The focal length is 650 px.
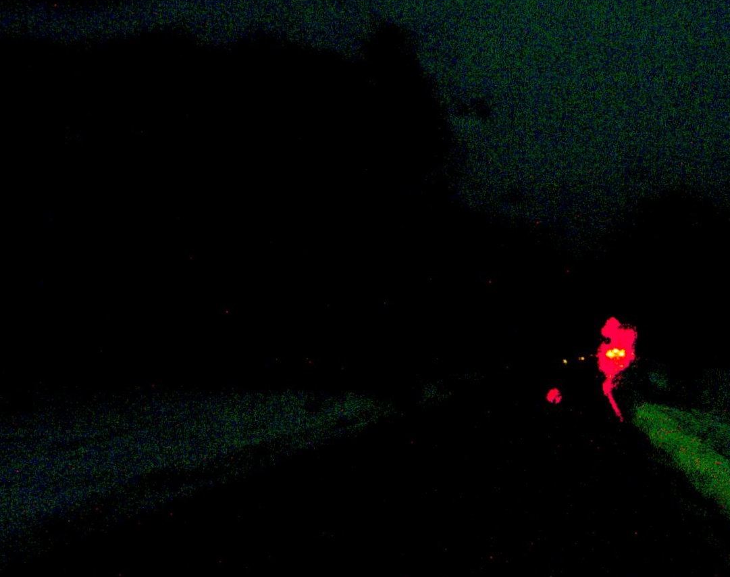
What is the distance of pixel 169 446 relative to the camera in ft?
58.7

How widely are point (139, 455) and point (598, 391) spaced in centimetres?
1587

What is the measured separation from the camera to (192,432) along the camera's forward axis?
2013cm

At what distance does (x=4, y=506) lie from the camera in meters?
11.5

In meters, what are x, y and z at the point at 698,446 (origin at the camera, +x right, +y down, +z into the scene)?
(5.24, 2.47, 9.20)

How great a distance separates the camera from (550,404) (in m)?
18.4

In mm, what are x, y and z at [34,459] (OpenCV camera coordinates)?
(-7068, 3976, 16850)

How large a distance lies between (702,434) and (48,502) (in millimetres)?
10999

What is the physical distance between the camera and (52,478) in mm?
13888

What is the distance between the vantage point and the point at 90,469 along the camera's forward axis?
14.9m

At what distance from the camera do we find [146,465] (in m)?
15.0

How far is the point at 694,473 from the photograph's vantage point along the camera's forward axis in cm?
737

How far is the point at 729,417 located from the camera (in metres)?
15.7

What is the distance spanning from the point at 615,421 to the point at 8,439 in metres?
16.3

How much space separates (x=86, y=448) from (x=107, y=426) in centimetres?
515

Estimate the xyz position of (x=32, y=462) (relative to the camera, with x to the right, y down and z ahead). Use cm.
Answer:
(-689, 392, 1632)
